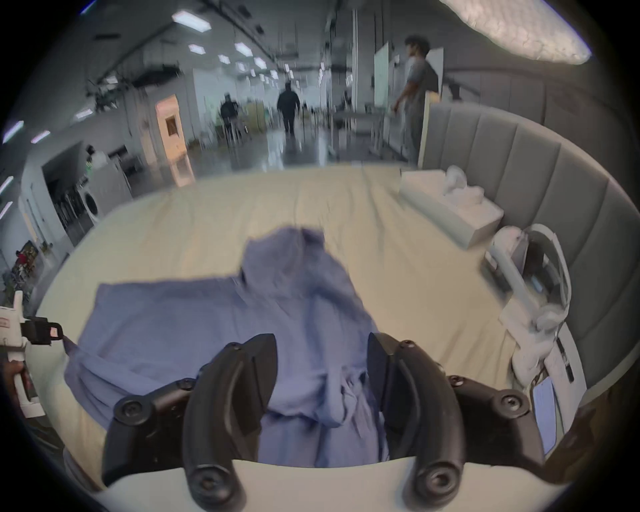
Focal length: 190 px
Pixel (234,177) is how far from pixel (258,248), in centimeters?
57 centimeters.
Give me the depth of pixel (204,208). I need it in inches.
21 inches.
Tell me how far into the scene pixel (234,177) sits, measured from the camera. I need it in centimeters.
74 centimeters.
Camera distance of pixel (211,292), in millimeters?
300 millimeters.
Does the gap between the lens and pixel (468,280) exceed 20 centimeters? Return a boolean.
True
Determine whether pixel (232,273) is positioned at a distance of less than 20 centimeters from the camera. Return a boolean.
False
